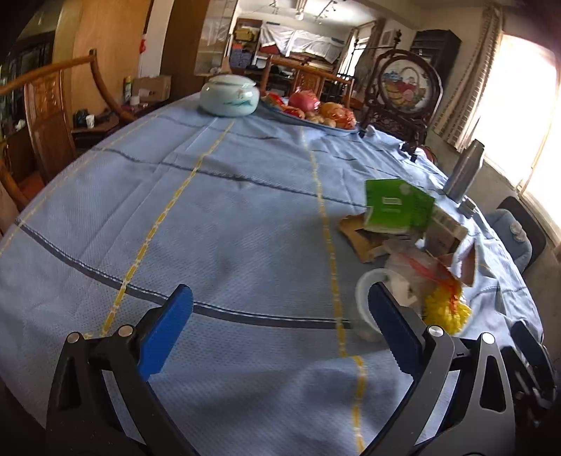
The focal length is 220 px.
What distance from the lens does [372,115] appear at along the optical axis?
1.987 ft

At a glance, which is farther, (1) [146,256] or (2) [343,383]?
(1) [146,256]

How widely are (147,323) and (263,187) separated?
20.1 cm

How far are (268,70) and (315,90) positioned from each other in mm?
313

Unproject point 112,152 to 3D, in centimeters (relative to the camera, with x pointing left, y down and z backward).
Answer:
(23.4, -10.2, -22.0)

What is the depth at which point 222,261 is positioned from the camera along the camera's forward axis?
16.0cm

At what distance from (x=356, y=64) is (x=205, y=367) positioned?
172.72 inches

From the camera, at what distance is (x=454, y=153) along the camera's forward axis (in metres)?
1.167

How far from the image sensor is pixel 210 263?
0.512ft

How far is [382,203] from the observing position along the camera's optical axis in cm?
21.6

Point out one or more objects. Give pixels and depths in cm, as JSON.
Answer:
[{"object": "tall metal flask", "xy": [463, 172], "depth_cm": 42.3}, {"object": "pale ceramic jar", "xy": [230, 95], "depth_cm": 38.9}, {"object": "blue tablecloth", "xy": [217, 225], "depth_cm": 18.7}, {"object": "green carton", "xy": [396, 207], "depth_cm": 19.8}]

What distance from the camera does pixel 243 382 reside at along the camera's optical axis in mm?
93

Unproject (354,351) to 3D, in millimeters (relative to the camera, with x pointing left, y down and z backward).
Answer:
(-52, 89, -128)

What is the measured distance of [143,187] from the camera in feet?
0.643

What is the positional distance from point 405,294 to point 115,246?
23.3cm

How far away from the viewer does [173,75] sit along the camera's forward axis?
1.692 metres

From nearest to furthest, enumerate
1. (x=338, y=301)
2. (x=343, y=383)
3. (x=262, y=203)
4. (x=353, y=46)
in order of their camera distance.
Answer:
(x=343, y=383)
(x=338, y=301)
(x=262, y=203)
(x=353, y=46)

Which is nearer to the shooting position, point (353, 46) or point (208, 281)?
point (208, 281)
